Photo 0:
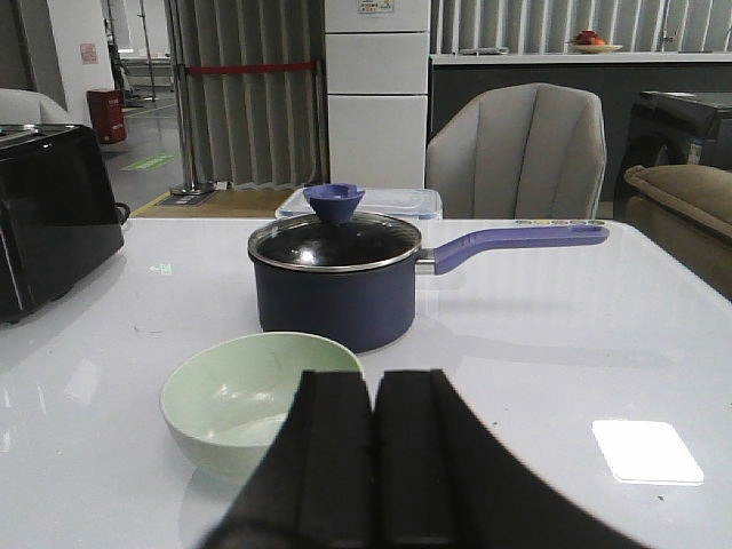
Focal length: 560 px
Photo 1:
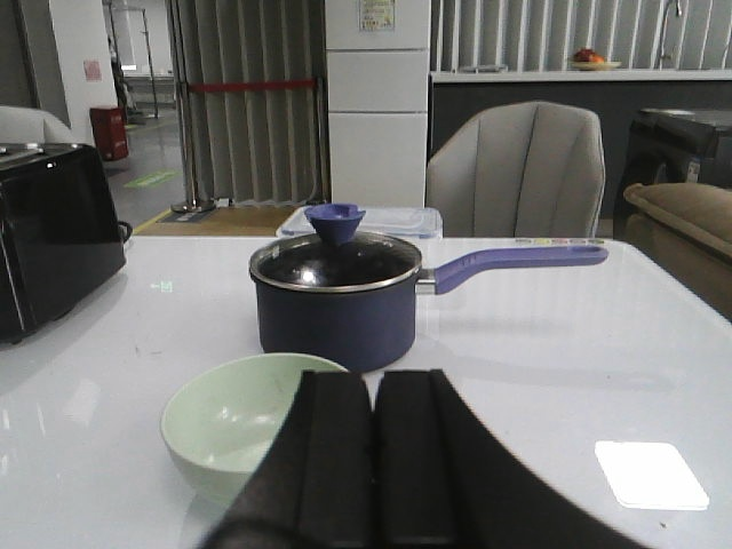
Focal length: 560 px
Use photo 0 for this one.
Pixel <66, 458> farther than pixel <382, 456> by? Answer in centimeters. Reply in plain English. By about 30.8 cm.
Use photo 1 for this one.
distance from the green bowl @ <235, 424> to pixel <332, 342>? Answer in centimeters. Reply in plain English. I'd say 10.8 cm.
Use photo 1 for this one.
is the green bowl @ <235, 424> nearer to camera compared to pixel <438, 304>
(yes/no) Yes
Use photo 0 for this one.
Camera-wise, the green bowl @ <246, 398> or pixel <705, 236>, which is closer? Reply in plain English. The green bowl @ <246, 398> is closest.
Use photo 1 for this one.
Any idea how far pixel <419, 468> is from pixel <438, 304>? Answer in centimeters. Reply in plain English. Roughly 59.4 cm.
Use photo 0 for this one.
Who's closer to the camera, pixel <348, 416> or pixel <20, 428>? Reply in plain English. Pixel <348, 416>, by the look of it.
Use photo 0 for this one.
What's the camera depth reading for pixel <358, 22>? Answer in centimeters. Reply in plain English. Roughly 311.7 cm.
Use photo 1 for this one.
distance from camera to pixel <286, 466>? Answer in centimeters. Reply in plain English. The depth is 8.7 cm.
